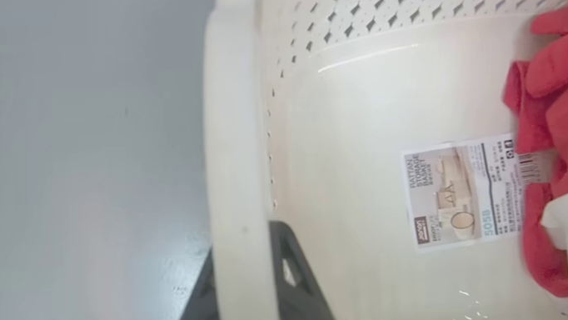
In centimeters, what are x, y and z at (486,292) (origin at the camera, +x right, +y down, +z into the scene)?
(11.5, 7.6, 23.1)

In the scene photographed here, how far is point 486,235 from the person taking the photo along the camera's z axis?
232 millimetres

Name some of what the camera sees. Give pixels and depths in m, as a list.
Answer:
- paper label [464, 190]: 0.231 m

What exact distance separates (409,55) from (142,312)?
201 mm

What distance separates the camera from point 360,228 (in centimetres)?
22.3

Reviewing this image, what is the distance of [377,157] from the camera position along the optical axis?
224 mm

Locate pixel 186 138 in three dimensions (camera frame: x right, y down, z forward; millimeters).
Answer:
(-52, -11, 213)

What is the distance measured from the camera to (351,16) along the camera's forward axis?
0.616 ft

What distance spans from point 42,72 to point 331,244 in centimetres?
17.7

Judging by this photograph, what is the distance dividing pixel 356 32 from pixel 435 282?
0.14m

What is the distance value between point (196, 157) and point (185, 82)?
41mm

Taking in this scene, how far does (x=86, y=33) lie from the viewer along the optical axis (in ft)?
0.67

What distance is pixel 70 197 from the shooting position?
203mm

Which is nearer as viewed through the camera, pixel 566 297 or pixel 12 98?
pixel 12 98

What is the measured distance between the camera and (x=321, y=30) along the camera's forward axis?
0.623ft

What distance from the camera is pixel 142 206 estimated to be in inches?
8.22
